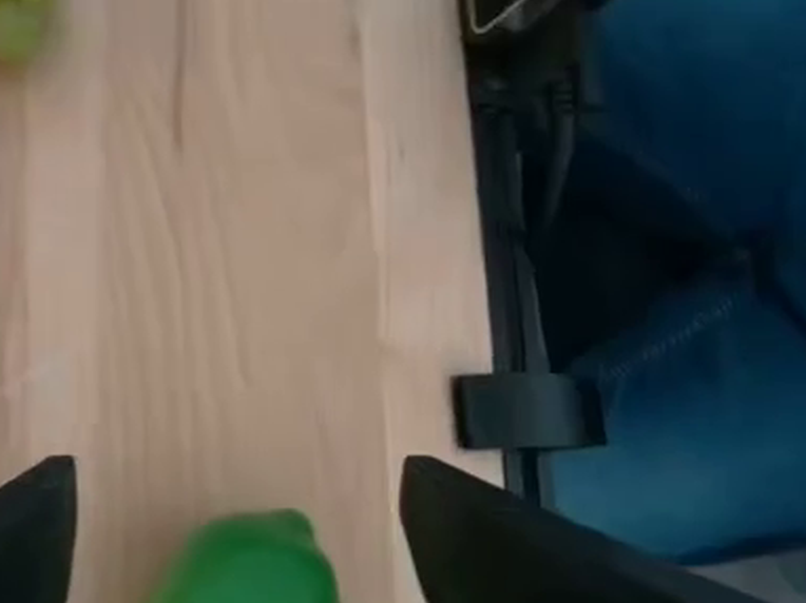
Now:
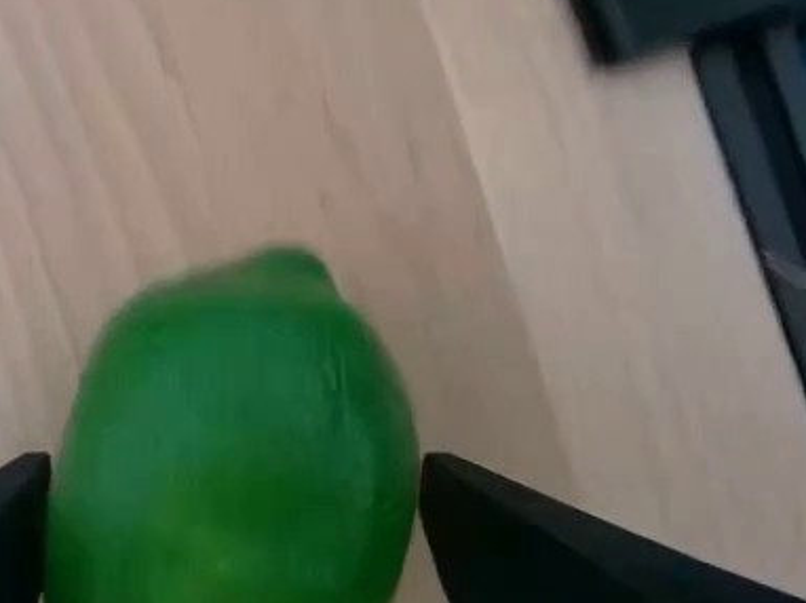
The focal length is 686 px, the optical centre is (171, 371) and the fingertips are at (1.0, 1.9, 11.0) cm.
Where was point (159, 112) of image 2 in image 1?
[230, 390]
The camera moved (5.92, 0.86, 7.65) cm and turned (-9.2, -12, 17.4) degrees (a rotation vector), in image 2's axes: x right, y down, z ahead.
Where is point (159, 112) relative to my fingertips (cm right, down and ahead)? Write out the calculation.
In image 1: (230, 390)
Lens distortion: small
With the camera's turn undone = (230, 390) rotated by (9.2, 12, -17.4) degrees = (365, 237)
Disparity in x = 365 − 159 = 206 px
Pixels from centre = 365 − 171 = 194 px
Depth = (focal length × move right − pixels from centre × move ahead) / disparity = (686 × 5.92 − 194 × 7.65) / 206 = (4061.12 − 1484.1) / 206 = 2577.02 / 206 = 12.5 cm
Right of the camera = (x − centre x) × depth / focal length = (159 − 171) × 12.5 / 686 = -0.2 cm
Down from the camera = (y − centre y) × depth / focal length = (112 − 371) × 12.5 / 686 = -4.7 cm
Offset = (right, down, depth) − fingertips = (-0.2, -4.7, 12.5) − (1.0, 1.9, 11.0) = (-1.2, -6.6, 1.5) cm
Is that point where the fingertips would close? no
